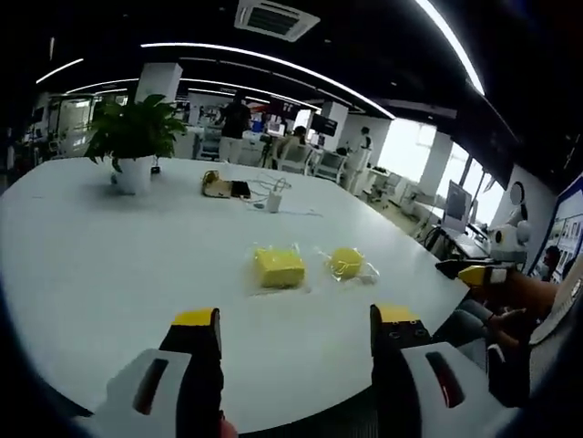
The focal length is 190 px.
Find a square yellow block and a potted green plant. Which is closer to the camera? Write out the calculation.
Square yellow block: at (280, 266), depth ≈ 35.0 cm
Potted green plant: at (142, 134), depth ≈ 39.1 cm
Depths: 35.0 < 39.1
Closer: square yellow block
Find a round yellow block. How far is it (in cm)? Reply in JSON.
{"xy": [347, 259], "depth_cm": 44.1}
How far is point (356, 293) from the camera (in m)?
0.394
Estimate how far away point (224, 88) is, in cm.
485.8
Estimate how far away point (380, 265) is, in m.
0.524
